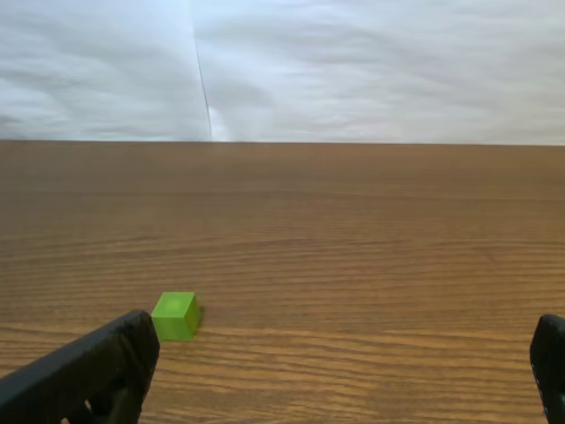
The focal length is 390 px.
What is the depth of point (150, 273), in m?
0.369
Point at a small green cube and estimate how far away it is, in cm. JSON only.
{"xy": [177, 312], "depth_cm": 29.0}
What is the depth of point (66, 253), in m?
0.396
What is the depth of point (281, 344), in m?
0.298
